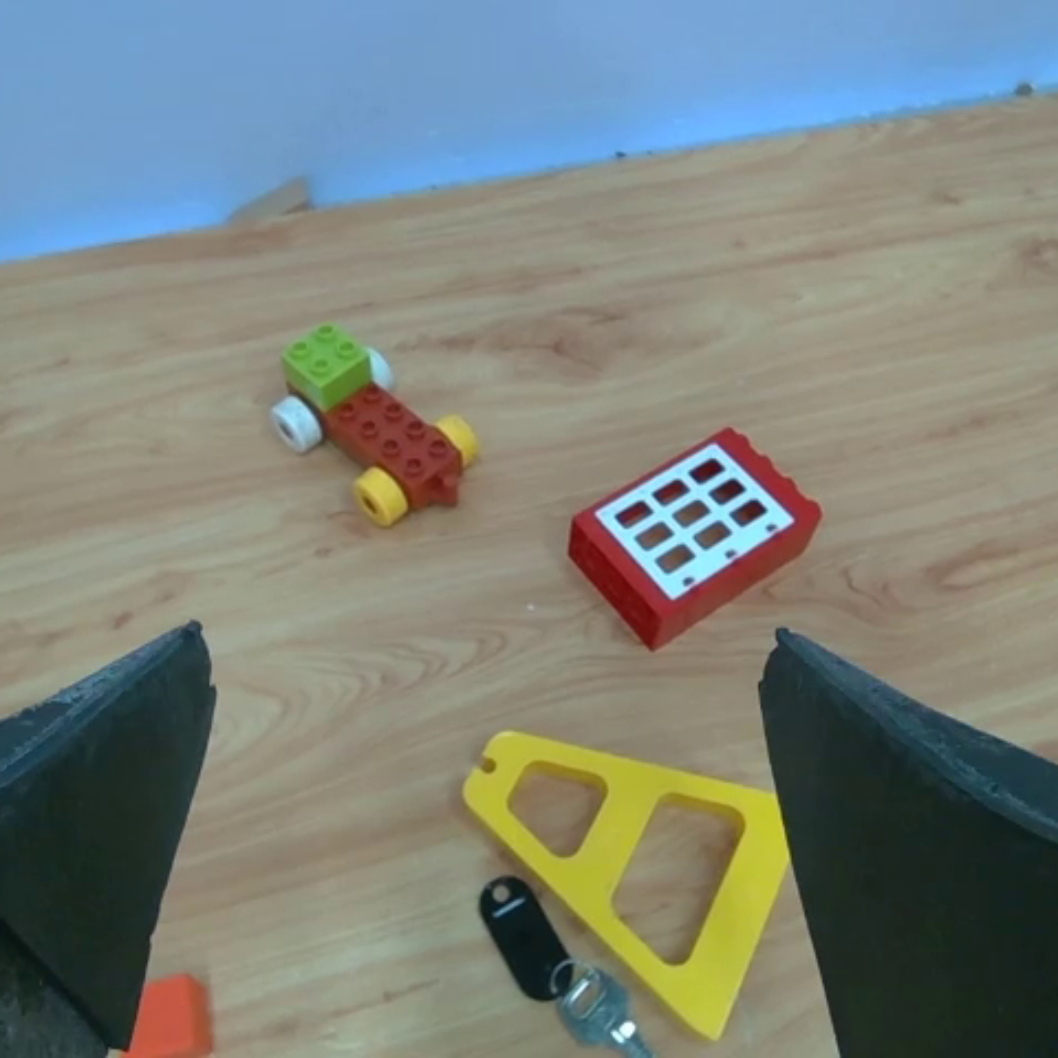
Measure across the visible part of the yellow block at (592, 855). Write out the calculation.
Physical size ≈ 11.9 cm
Edge pixels: (467, 806), (764, 924)
Size in pixels = √((764 − 467)² + (924 − 806)²) = 320 px
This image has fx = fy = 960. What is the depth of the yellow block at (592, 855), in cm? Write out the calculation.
Distance from the camera = focal length × physical size ÷ size in pixels = 960 × 11.9 ÷ 320 = 35.7 cm
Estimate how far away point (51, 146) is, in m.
0.539
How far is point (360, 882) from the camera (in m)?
0.373
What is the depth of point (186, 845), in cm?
38.1
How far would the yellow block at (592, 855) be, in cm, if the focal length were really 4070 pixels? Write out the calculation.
Distance from the camera = focal length × physical size ÷ size in pixels = 4070 × 11.9 ÷ 320 = 151.4 cm
